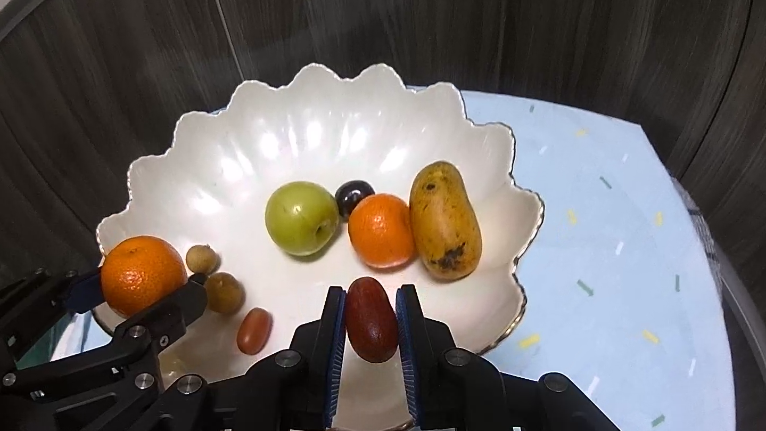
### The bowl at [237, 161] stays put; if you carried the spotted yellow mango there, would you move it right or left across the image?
left

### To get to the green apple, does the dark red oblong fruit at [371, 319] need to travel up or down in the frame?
up

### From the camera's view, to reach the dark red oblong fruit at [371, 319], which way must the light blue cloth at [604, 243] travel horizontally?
left

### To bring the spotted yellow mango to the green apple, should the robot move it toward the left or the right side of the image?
left

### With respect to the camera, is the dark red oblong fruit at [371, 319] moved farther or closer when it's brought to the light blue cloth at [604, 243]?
farther

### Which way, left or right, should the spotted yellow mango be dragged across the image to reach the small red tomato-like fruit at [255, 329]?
left

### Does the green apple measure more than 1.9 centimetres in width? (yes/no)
yes

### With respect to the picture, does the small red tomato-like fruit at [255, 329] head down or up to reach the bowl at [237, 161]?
up

